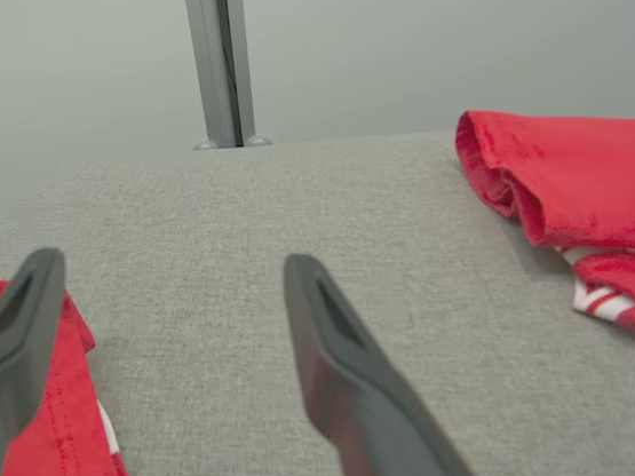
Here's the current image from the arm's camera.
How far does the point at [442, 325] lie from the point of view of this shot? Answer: 25.9 cm.
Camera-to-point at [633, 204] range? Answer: 28.2 cm.
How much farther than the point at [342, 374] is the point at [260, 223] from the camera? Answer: 24.6 cm.
